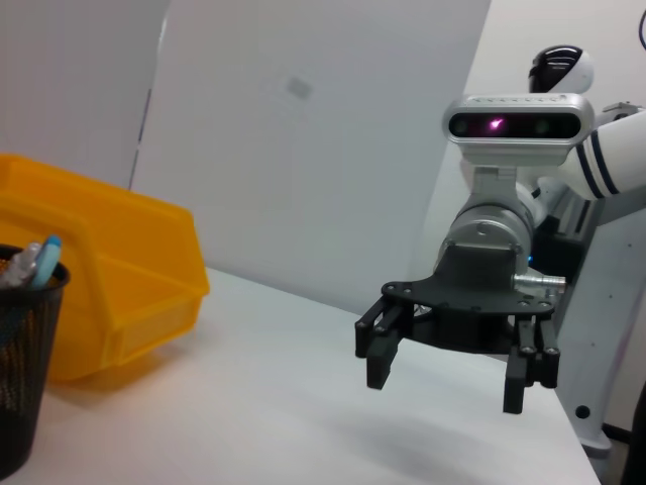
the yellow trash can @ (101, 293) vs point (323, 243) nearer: the yellow trash can @ (101, 293)
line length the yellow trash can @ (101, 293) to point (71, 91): 423 mm
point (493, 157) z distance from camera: 407 mm
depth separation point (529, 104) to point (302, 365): 205 mm
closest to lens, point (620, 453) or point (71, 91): point (71, 91)
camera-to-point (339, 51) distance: 787 mm
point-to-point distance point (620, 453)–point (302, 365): 2245 mm
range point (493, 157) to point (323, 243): 435 mm
